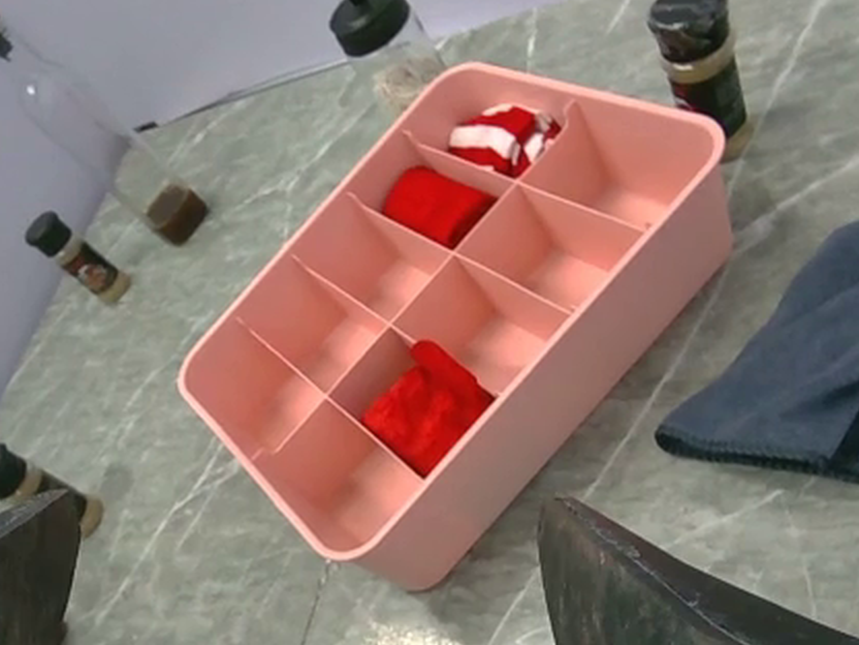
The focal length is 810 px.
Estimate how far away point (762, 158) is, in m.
0.492
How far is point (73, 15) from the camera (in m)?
0.904
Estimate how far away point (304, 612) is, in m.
0.515
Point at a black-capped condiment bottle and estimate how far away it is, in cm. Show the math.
Pixel: (690, 25)
Edge pixels: (669, 77), (736, 64)
Span in pixels = sqrt((736 - 669)^2 + (77 - 64)^2) = 68 px
True span ≈ 3.6 cm
Distance = focal length * true span / span in pixels = 810 * 3.6 / 68 = 42.9 cm
